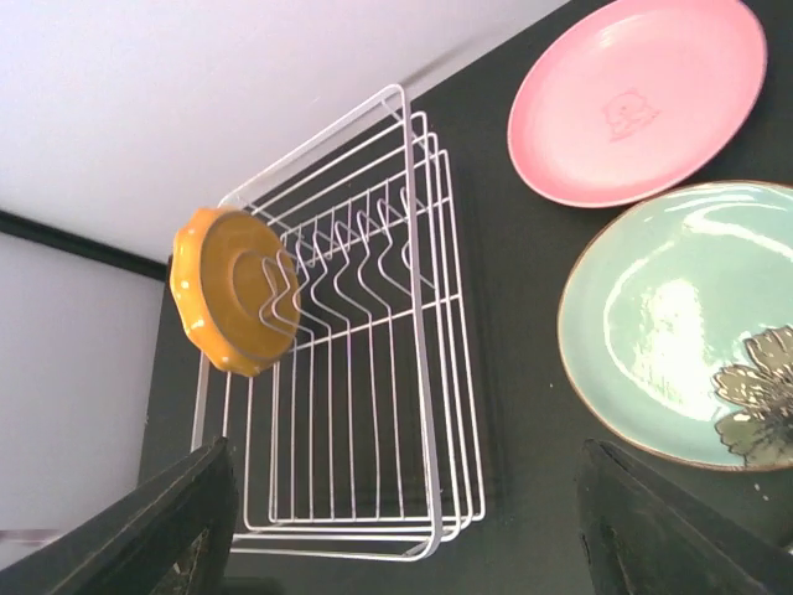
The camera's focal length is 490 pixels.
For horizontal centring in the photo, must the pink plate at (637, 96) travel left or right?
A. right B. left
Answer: B
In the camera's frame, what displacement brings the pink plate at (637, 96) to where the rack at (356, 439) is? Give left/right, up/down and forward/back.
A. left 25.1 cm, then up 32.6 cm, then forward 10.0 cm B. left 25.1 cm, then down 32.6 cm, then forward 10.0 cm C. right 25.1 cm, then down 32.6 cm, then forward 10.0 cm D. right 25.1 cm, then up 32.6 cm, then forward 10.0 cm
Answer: B
